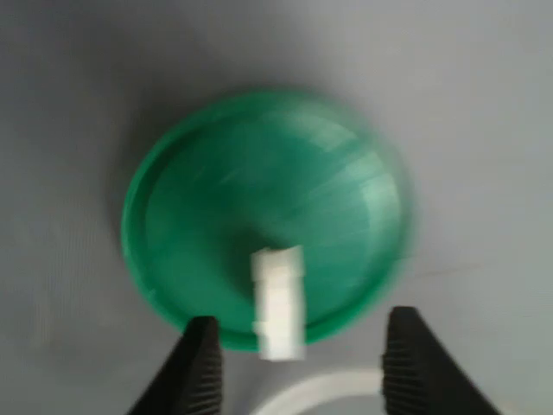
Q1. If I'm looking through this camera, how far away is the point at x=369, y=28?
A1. 5.2 in

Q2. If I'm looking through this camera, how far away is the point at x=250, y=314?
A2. 6.9 in

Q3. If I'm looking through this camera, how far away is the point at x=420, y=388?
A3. 5.4 in

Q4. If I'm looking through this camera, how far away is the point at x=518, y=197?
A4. 6.3 in

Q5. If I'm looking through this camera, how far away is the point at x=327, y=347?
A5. 7.4 in

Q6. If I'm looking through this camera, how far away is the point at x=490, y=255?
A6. 6.7 in

